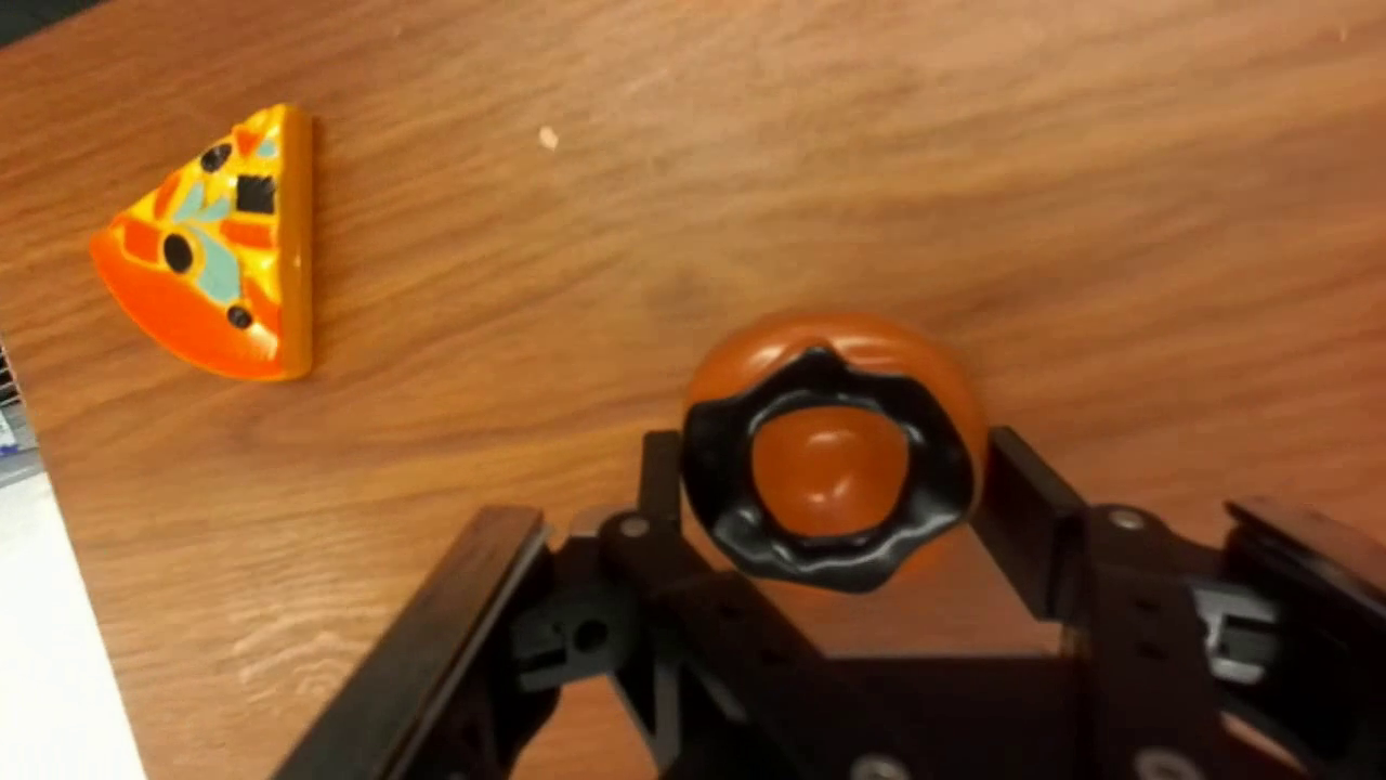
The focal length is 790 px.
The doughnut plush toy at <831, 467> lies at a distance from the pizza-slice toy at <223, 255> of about 7 in.
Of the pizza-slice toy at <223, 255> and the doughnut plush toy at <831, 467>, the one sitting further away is the pizza-slice toy.
